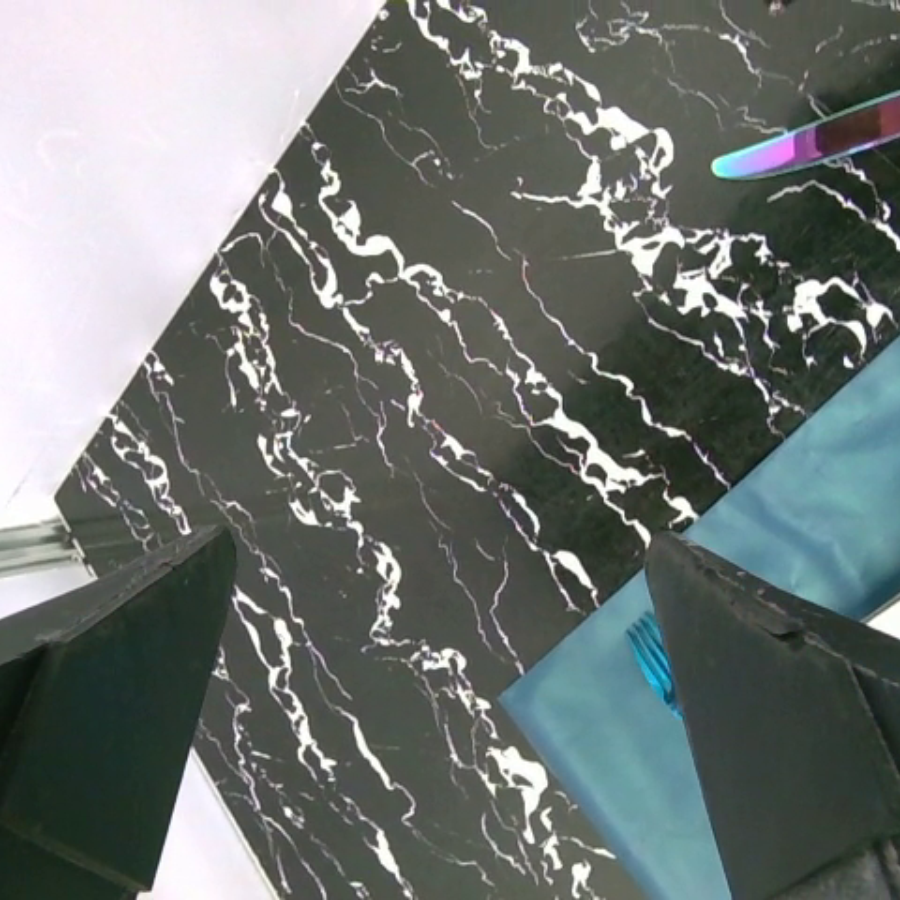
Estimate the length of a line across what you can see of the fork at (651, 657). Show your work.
Physical size ≈ 4.6 cm
Opposite edges: (639, 620), (668, 707)
Size in pixels = √((668 - 639)² + (707 - 620)²) = 92 px
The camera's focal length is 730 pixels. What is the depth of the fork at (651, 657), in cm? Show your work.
Distance = focal length × physical size / size in pixels = 730 × 4.6 / 92 = 36.5 cm
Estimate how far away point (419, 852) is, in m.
0.47
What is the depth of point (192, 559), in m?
0.13
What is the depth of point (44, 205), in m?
0.42
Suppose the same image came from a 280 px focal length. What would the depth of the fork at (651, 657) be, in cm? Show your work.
Distance = focal length × physical size / size in pixels = 280 × 4.6 / 92 = 14.0 cm
